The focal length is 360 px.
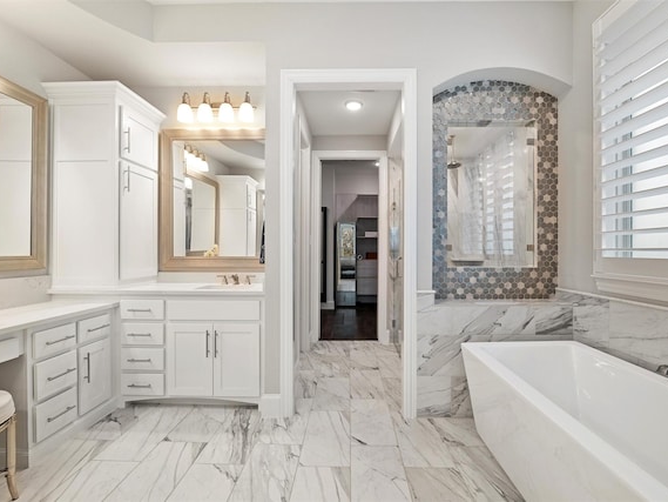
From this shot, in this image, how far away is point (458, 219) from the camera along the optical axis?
2753mm

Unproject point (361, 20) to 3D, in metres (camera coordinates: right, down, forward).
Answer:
(0.19, -1.59, 2.48)

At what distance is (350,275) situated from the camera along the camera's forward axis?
7.14 metres

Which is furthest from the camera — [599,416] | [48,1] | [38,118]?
[38,118]

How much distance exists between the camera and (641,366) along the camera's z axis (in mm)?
1868

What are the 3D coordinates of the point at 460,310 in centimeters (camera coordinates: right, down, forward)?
(88, 41, 246)

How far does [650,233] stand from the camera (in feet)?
5.89

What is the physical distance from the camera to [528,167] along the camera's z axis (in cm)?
271

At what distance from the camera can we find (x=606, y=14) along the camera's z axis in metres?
2.10

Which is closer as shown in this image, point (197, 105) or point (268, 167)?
point (268, 167)

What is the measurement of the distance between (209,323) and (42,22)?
2.24 metres

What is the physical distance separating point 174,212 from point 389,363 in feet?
8.33

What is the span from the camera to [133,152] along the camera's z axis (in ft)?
9.51

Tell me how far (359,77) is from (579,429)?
7.54ft

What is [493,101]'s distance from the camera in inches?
107

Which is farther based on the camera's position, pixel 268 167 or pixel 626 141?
pixel 268 167

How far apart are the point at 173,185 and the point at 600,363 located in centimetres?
340

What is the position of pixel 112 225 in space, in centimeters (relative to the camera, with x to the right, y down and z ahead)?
(-165, -19, 274)

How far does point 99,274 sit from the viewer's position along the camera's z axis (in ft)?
8.97

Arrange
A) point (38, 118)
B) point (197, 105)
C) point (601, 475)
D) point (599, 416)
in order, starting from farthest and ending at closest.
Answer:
point (197, 105) > point (38, 118) > point (599, 416) > point (601, 475)

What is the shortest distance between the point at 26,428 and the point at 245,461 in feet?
3.93

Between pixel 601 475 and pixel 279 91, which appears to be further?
pixel 279 91

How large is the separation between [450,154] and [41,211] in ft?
9.94
